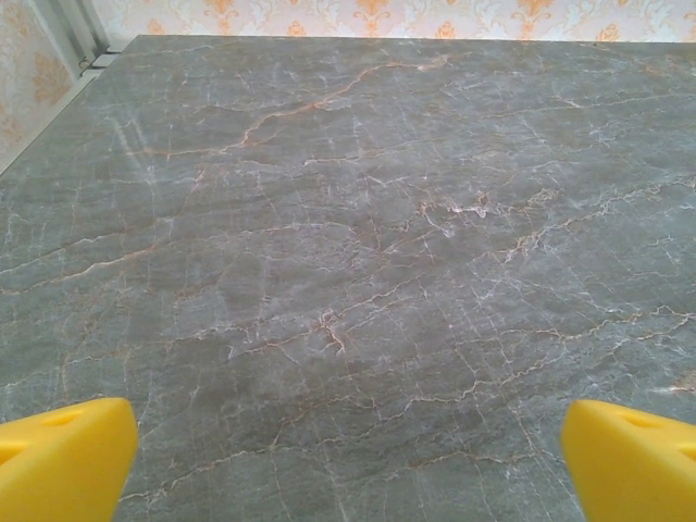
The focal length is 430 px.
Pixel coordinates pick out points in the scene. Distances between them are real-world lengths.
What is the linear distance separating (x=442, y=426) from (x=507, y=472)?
0.088 feet

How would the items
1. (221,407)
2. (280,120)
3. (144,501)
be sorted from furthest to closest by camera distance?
1. (280,120)
2. (221,407)
3. (144,501)

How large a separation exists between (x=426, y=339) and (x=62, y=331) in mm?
169

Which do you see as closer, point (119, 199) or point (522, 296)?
point (522, 296)

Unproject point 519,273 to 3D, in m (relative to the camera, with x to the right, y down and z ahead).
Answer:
(0.087, 0.006, 0.209)

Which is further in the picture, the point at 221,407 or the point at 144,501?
the point at 221,407

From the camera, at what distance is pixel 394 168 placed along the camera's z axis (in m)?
0.26

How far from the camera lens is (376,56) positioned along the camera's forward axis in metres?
0.36

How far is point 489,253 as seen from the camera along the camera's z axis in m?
0.22

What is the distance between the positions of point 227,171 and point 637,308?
234 mm

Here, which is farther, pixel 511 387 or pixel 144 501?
pixel 511 387

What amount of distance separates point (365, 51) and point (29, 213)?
0.917 ft

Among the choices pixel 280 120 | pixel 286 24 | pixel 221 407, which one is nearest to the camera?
pixel 221 407

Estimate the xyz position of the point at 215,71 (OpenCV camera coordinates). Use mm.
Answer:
(-105, -158, 353)

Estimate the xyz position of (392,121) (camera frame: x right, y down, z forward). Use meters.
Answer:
(0.034, -0.098, 0.296)

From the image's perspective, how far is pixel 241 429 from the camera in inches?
6.58

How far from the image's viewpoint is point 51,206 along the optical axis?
0.25m

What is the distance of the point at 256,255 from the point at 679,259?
21.4 cm

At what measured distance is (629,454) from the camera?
0.07 meters

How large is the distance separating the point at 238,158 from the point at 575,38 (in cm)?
32.9

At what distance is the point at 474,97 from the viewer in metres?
0.31

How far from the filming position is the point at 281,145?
11.15 inches

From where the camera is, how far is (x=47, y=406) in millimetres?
176
